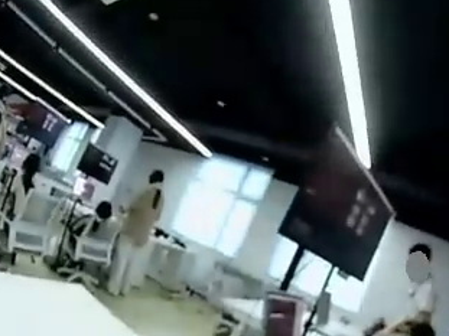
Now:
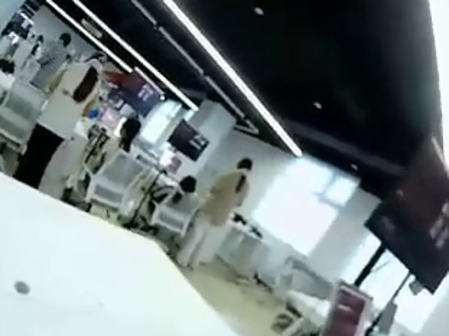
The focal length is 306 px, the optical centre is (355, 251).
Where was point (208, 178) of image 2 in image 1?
[123, 197]
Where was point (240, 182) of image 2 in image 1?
[156, 197]
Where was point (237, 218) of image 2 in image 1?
[158, 232]
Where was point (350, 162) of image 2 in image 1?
[260, 154]
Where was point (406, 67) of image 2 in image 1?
[306, 52]
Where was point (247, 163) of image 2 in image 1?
[159, 175]
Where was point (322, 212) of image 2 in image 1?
[241, 209]
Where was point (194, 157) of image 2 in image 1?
[105, 180]
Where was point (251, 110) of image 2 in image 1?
[157, 119]
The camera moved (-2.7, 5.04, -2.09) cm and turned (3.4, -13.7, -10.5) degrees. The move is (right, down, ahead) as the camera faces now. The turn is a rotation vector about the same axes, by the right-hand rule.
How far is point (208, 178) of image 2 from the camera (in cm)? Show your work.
In image 1: (123, 197)
Lens distortion: too large to triangulate
Depth ≈ 565.4 cm
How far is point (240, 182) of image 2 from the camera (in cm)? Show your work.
In image 1: (156, 197)
Lens distortion: too large to triangulate
Depth ≈ 339.4 cm
